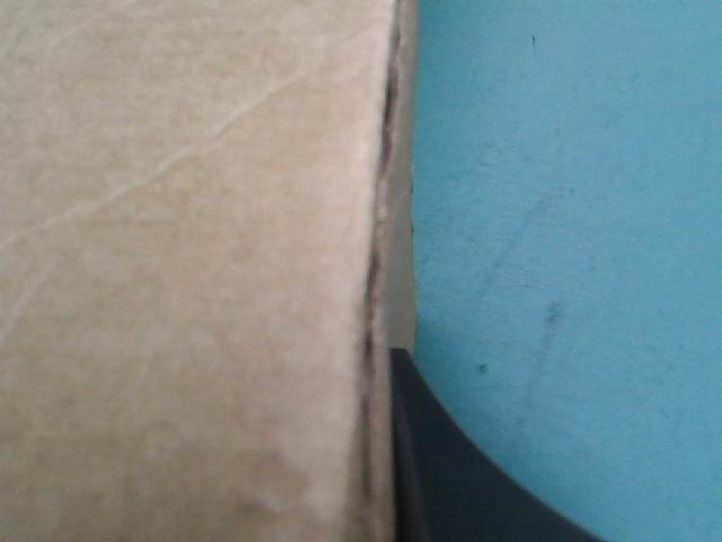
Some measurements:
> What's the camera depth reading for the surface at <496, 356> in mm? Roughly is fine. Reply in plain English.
The distance from the camera to the surface at <496, 356> is 237 millimeters.
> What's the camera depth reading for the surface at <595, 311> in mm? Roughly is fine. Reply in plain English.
The distance from the camera to the surface at <595, 311> is 235 millimeters.
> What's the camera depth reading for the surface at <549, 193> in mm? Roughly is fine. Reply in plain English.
The distance from the camera to the surface at <549, 193> is 255 millimeters.
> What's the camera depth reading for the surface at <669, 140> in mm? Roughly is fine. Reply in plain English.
The distance from the camera to the surface at <669, 140> is 252 millimeters.
